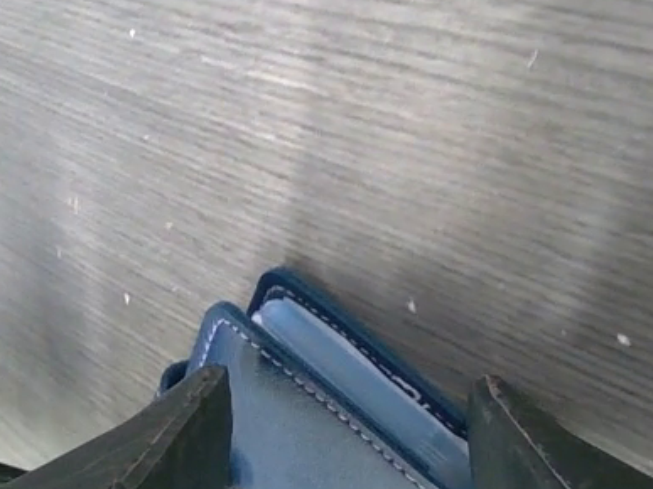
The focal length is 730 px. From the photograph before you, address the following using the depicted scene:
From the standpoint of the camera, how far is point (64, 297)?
0.248m

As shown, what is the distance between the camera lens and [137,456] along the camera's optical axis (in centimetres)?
9.4

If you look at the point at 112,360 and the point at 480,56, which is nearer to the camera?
the point at 480,56

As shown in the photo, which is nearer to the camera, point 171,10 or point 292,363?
point 292,363

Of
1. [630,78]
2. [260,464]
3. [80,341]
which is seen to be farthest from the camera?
[80,341]

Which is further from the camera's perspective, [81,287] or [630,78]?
[81,287]

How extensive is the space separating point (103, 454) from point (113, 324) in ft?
0.469

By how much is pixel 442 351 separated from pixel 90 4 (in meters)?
0.128

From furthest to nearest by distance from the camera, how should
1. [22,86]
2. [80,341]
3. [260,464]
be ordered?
[80,341] → [22,86] → [260,464]

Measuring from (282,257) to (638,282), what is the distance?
8.4cm

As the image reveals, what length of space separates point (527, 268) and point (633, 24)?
4.6 cm

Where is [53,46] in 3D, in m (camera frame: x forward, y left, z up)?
(0.212, 0.076, 0.055)

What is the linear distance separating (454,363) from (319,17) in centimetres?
7.6

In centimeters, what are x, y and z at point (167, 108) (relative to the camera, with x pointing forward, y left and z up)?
(18.8, 3.9, 3.4)

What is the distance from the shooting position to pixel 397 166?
0.149m

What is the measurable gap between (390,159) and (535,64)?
0.117ft

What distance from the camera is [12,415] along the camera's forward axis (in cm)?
30.4

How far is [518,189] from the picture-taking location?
0.133 meters

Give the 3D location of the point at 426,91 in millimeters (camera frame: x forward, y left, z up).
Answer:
(140, -19, 29)

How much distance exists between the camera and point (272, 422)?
16.0cm

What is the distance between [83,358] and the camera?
25.2cm

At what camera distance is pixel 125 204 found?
0.691ft

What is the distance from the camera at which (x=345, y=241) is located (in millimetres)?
163
